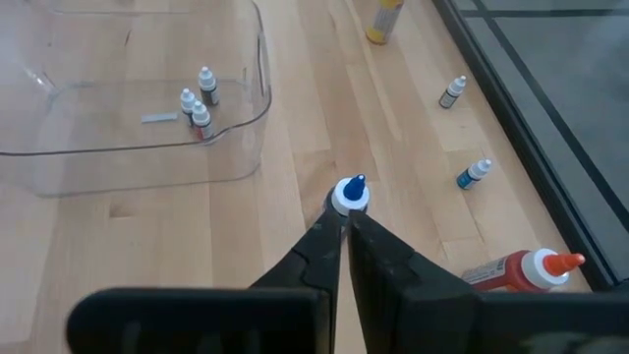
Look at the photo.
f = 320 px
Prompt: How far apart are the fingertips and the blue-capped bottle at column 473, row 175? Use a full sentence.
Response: The distance separating the blue-capped bottle at column 473, row 175 from the fingertips is 11.3 in.

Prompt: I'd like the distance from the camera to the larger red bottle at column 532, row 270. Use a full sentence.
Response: In camera coordinates, the larger red bottle at column 532, row 270 has a depth of 9.5 in.

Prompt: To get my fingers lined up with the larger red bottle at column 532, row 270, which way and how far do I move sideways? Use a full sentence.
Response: The lateral move that lines the hand up with the larger red bottle at column 532, row 270 is 6.1 in right.

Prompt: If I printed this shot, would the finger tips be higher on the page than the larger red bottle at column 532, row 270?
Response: Yes.

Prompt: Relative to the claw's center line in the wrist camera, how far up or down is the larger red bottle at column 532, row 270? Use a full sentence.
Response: In the gripper frame, the larger red bottle at column 532, row 270's up/down displacement from the approach line is 3.8 in down.

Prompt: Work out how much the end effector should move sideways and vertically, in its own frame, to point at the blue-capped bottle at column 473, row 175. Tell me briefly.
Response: You'd move 6.4 in right and 2.5 in down.

